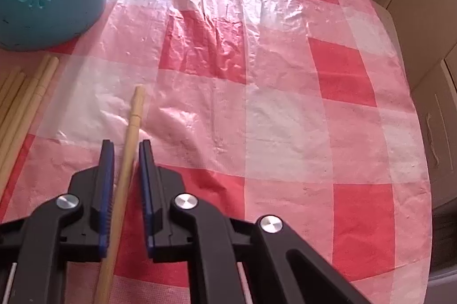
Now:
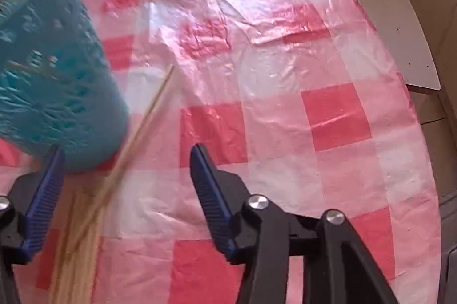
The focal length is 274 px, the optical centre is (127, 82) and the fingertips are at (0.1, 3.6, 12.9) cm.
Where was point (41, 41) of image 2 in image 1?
out of view
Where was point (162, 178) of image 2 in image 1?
[134, 76]
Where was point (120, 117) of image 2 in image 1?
out of view
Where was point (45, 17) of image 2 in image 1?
out of view
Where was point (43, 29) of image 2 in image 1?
out of view
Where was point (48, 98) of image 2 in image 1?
out of view
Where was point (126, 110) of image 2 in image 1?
out of view
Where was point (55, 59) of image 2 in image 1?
out of view
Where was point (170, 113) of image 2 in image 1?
[157, 11]
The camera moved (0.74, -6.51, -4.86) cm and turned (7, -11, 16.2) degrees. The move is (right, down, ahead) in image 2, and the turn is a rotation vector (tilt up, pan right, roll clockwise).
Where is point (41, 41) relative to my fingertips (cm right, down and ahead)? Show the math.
Match in image 1: out of view, so can't triangulate
Depth by eye ≈ 13.7 cm
Right of the camera ≈ -4.5 cm
Down from the camera ≈ -2.2 cm
From the fingertips = (right, down, depth) - fingertips = (-4.5, -2.2, 13.7) - (0.1, 3.6, 12.9) = (-4.6, -5.8, 0.8) cm
If I closed now, would that point be between the fingertips? no
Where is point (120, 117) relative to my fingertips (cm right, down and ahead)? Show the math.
Match in image 1: out of view, so can't triangulate
Depth by eye ≈ 22.7 cm
Right of the camera = (x - centre x) · depth / focal length = (120 - 127) · 22.7 / 274 = -0.6 cm
Down from the camera = (y - centre y) · depth / focal length = (117 - 82) · 22.7 / 274 = 2.9 cm
From the fingertips = (right, down, depth) - fingertips = (-0.6, 2.9, 22.7) - (0.1, 3.6, 12.9) = (-0.7, -0.7, 9.8) cm
If I closed now, would that point be between the fingertips? no
